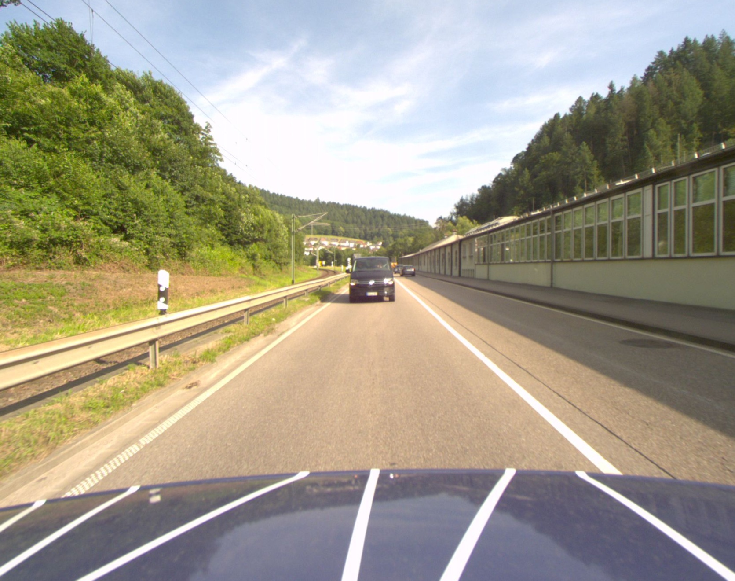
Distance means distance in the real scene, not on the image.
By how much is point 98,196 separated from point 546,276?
999 inches

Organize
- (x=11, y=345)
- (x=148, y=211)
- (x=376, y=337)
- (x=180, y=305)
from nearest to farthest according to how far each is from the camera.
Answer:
(x=376, y=337)
(x=11, y=345)
(x=180, y=305)
(x=148, y=211)

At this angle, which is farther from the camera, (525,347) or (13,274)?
(13,274)

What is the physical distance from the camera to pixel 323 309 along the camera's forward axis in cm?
1521

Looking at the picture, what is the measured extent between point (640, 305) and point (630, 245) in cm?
263

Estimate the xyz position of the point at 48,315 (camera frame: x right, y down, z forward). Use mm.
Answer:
(-10627, 797, 13638)

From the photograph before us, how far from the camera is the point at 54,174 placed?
2044cm

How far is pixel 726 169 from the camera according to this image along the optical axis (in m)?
9.91

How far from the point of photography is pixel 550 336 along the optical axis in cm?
885

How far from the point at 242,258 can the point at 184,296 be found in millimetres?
23081

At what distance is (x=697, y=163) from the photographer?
10.6 metres

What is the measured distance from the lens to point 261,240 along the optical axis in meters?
61.5

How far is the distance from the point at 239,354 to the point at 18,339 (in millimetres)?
8403

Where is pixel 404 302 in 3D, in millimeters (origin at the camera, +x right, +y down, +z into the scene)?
(1594, 496, 17059)

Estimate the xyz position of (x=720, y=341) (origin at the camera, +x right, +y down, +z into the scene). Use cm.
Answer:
(642, 92, 719)

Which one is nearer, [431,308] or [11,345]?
[11,345]

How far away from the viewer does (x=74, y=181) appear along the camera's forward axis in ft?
68.3

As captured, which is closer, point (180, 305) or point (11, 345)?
point (11, 345)

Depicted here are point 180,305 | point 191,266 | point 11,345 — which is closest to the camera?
point 11,345

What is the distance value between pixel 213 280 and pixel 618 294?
26.5 m

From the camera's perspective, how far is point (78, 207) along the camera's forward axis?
793 inches

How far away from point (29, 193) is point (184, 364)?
1942 cm

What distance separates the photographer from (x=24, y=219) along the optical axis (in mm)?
18020
